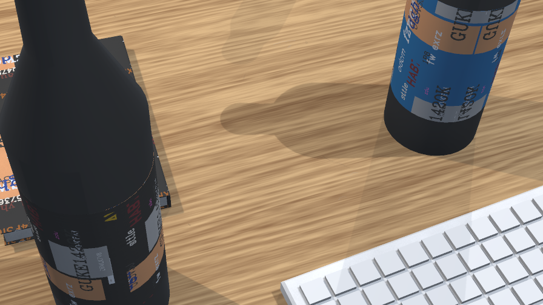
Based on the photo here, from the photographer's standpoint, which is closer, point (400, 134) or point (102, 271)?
point (102, 271)

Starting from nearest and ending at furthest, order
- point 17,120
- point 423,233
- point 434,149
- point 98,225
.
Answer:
point 17,120 < point 98,225 < point 423,233 < point 434,149

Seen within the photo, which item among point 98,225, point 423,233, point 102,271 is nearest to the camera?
point 98,225

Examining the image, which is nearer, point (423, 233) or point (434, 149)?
point (423, 233)

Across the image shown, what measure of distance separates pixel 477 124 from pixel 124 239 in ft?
1.045

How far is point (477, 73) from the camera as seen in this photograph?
60.1 cm

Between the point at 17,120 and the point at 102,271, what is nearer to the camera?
the point at 17,120

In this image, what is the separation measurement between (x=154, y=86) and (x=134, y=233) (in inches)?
10.02

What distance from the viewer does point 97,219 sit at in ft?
1.465

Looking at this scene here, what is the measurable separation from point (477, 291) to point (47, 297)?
292 millimetres

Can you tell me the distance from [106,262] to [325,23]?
36.4 cm

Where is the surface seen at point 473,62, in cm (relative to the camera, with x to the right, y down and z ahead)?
(14.0, -6.3, 59.0)

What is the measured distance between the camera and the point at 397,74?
25.19 inches

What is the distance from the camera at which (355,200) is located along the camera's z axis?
2.097 ft

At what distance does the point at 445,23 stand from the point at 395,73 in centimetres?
8.3

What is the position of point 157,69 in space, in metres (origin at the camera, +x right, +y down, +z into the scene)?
(-0.097, -0.071, 0.719)

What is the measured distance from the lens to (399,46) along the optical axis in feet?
2.060

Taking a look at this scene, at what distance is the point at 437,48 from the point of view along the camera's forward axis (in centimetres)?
58.5

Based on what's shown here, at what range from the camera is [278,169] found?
2.149 feet

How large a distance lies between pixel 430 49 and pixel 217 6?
25.0 centimetres

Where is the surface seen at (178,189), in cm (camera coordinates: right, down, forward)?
(-7.0, 2.8, 64.0)

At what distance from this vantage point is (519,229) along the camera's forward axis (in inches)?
23.88

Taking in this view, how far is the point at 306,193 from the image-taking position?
2.104 ft
